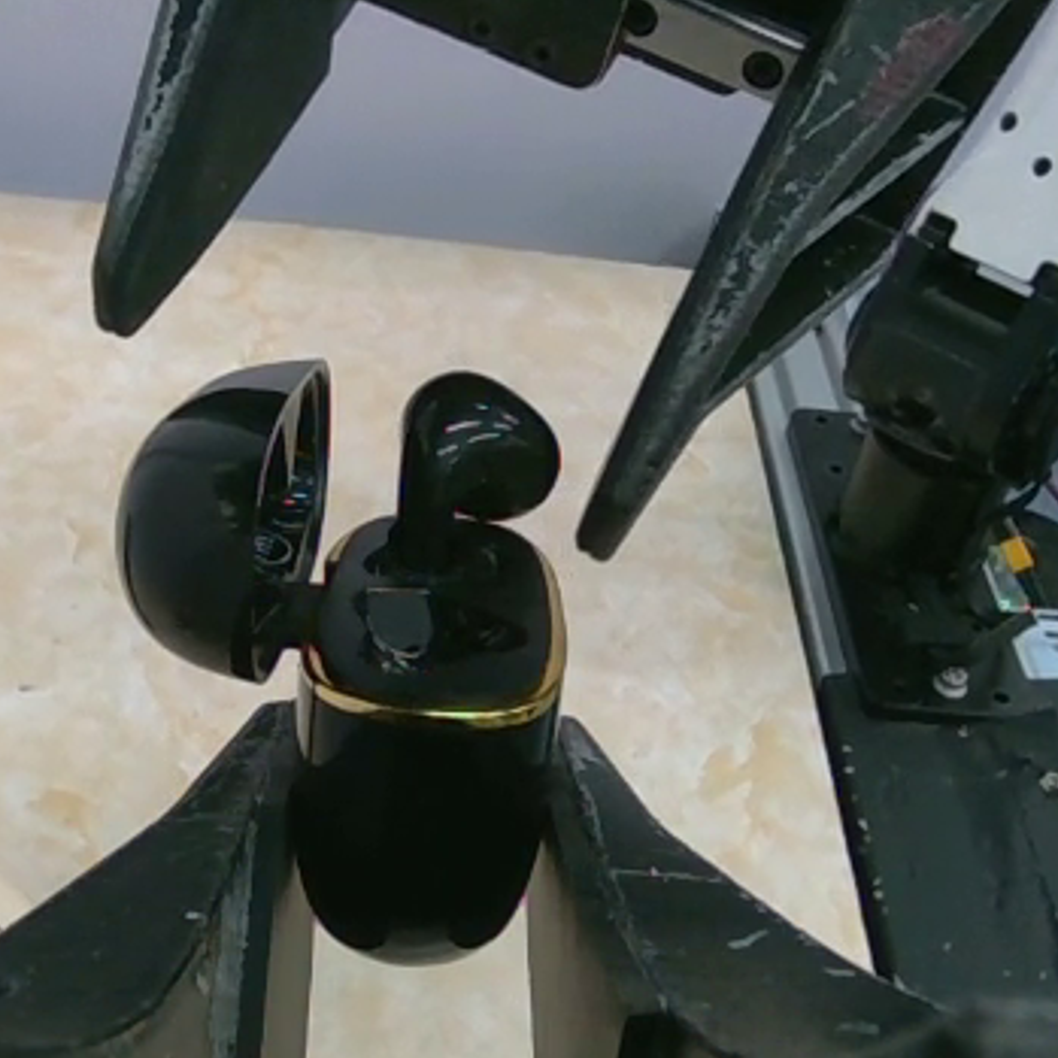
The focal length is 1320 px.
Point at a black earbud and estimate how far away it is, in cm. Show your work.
Location: (477, 441)
Endpoints: (402, 468), (552, 483)
Size in the image = sqrt((552 - 402)**2 + (483 - 468)**2) = 151 px
Physical size ~ 1.6 cm
Depth = focal length * physical size / size in the image = 1320 * 1.6 / 151 = 14.0 cm
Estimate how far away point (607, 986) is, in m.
0.076
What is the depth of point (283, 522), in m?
0.125
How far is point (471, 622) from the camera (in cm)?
11.5
